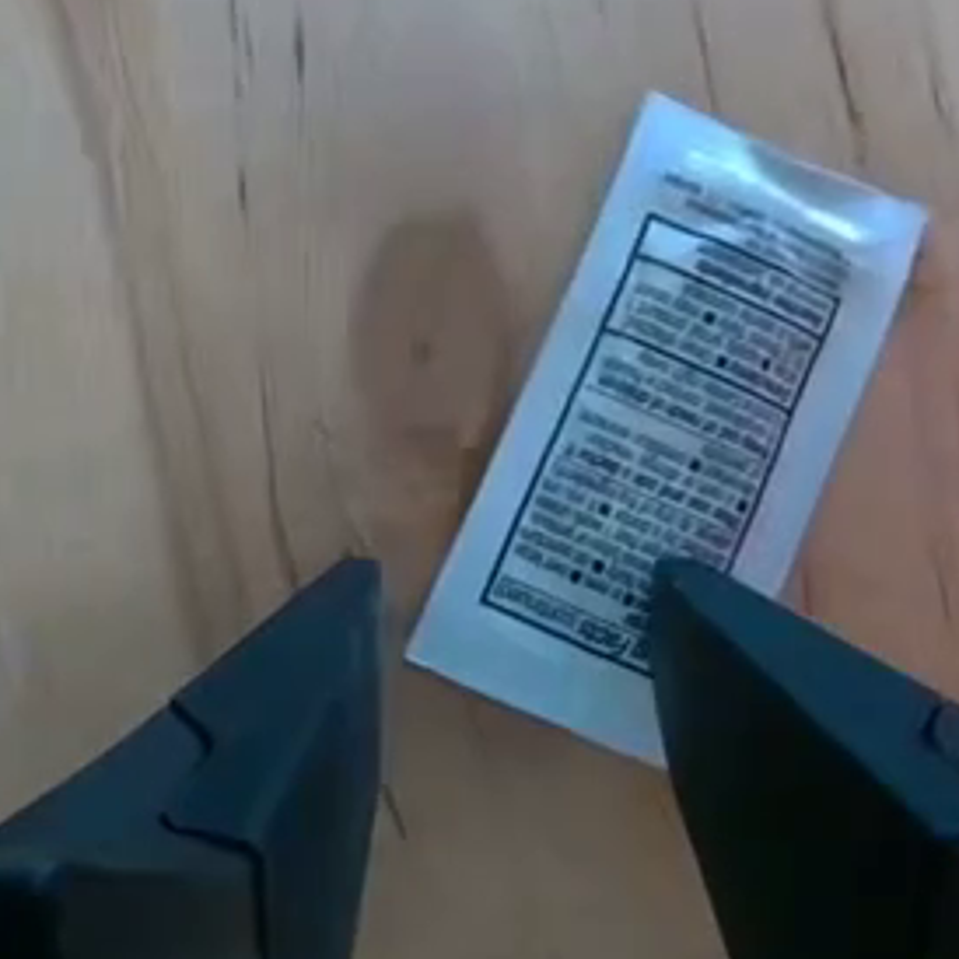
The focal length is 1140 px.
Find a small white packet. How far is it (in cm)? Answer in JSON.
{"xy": [740, 278], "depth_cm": 12.4}
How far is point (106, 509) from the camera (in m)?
0.12
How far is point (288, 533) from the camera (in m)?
0.12
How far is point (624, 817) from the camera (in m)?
0.12
